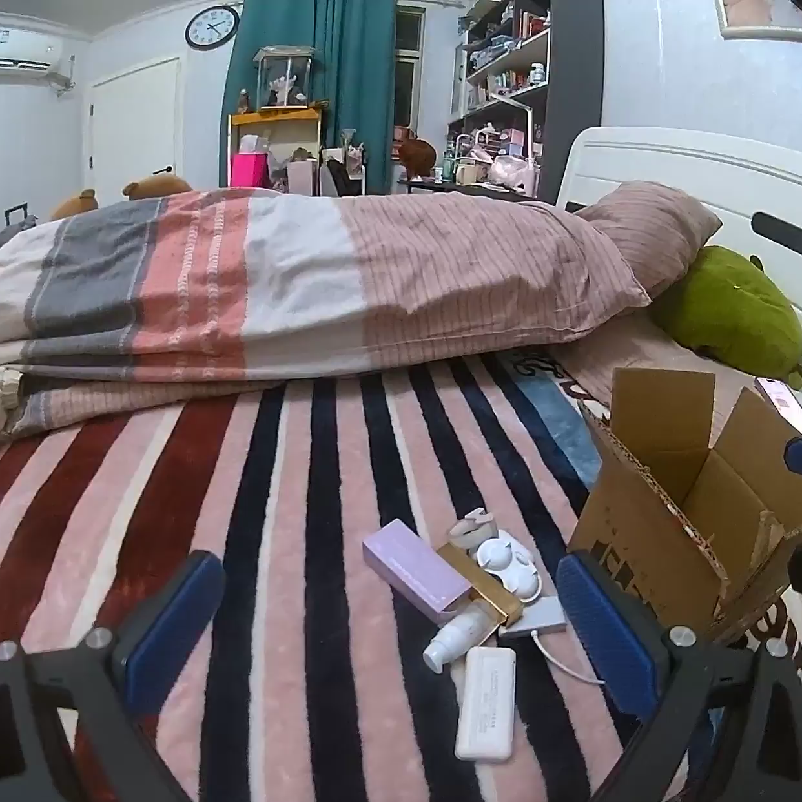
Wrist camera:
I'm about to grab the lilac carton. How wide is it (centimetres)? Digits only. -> 4.1
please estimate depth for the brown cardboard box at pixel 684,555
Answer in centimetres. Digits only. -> 17.5
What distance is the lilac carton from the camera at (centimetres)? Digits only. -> 29.5
